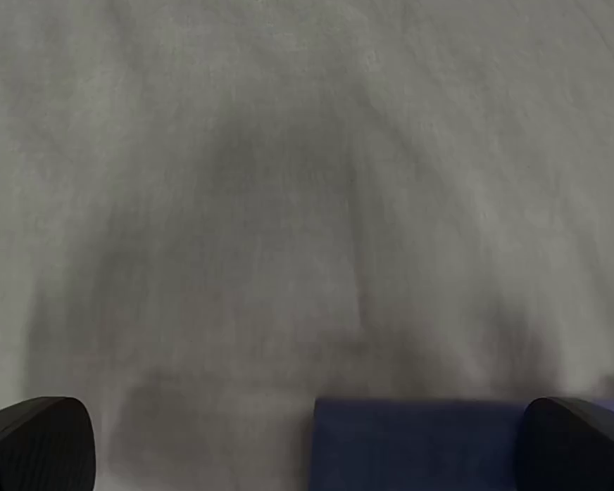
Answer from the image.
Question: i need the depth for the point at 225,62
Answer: 13.6 centimeters.

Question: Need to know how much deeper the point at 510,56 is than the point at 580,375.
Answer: 4.3 centimeters.

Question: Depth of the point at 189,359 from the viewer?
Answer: 10.4 centimeters.

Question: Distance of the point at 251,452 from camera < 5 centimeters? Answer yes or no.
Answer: No.

